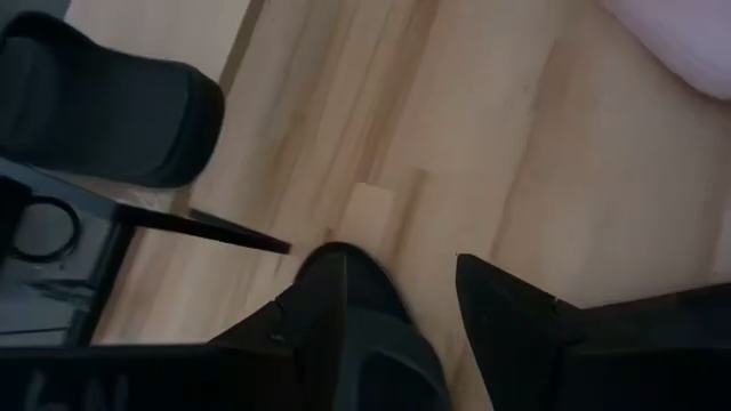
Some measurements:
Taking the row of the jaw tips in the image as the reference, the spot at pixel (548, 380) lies below it.
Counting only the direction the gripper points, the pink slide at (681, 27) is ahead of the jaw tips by 215 mm.
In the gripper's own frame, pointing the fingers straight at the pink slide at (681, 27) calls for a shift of 229 mm right and 90 mm up.
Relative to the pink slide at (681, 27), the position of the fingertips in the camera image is lower.
